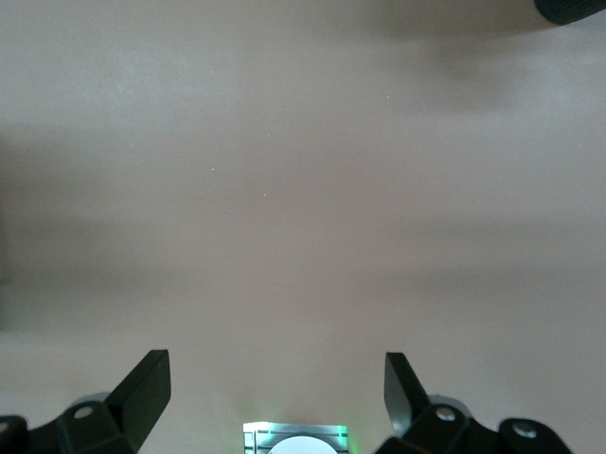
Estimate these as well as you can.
How far back from the lens is the surface at (368,97)?
A: 5 in B: 13 in C: 21 in D: 8 in

C

How far away from the viewer does the surface at (315,406) sit?
A: 15 in B: 26 in

B

How far does the camera sit from the surface at (175,210)?
A: 91 in B: 23 in C: 46 in D: 181 in

B

Pick the nearer of the surface at (278,395) and the surface at (174,86).
A: the surface at (174,86) B: the surface at (278,395)

A

What's the camera's distance to the surface at (525,294)?
A: 23 in B: 45 in

A

Camera-to-surface at (166,214) range?
A: 47 in B: 23 in C: 95 in

B

